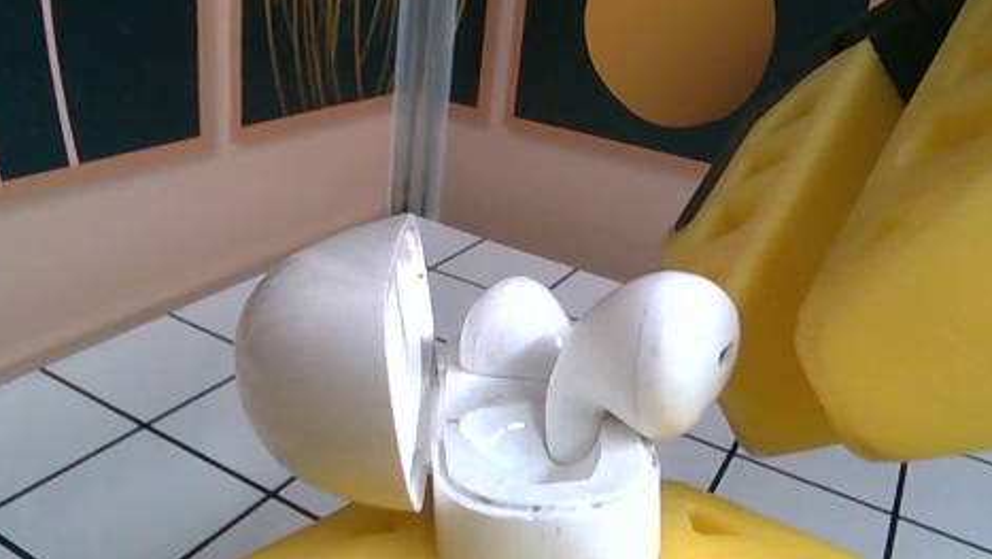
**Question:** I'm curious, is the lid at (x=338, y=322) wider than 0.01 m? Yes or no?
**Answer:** yes

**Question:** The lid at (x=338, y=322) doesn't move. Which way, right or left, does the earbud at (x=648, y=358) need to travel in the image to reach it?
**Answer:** left

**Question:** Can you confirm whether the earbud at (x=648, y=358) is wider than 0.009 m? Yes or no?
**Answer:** yes

